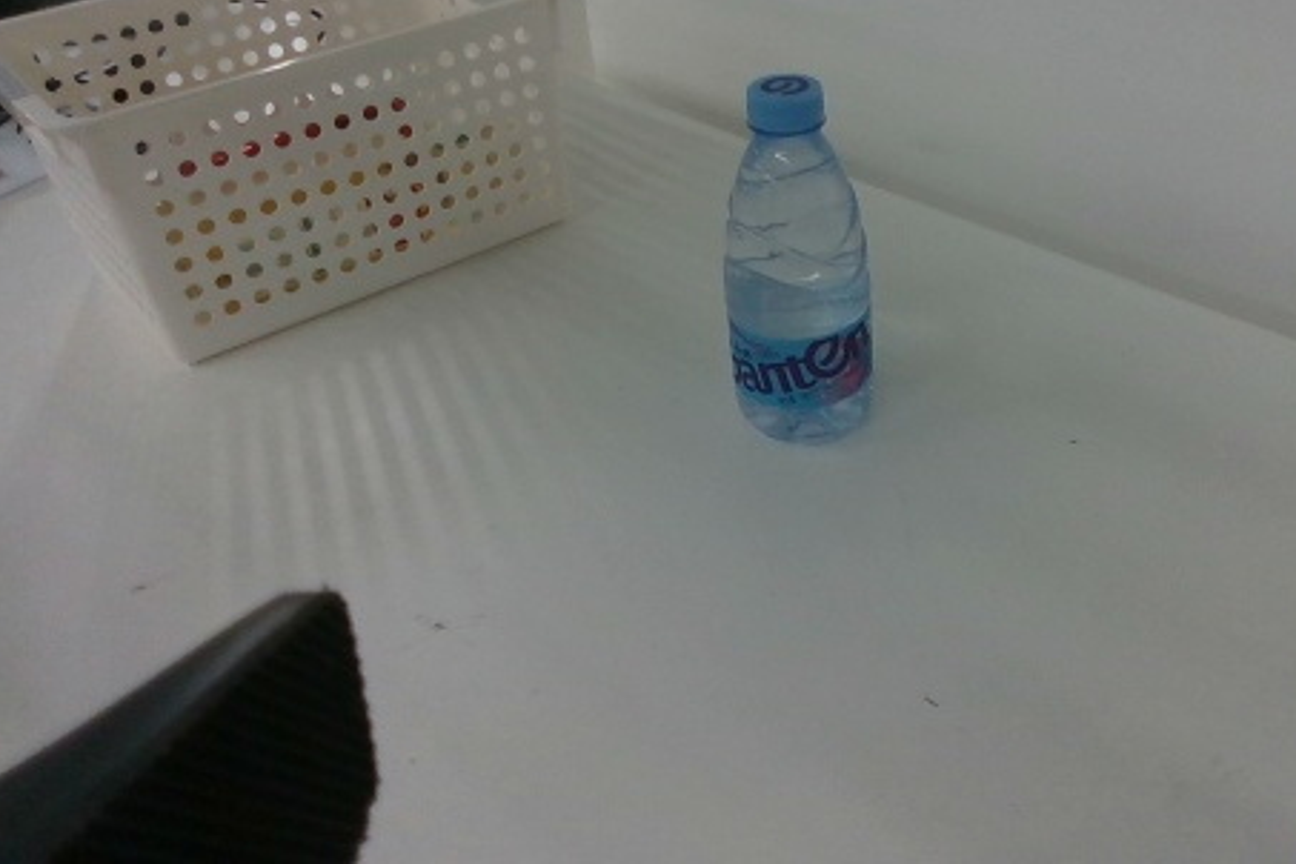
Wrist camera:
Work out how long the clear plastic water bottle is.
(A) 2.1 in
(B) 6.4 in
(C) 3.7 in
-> B
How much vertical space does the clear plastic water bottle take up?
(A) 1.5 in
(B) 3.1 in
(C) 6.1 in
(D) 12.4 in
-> C
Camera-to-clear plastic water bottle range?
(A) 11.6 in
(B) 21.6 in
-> B
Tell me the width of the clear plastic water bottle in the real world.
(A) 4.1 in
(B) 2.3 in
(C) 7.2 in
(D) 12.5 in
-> B
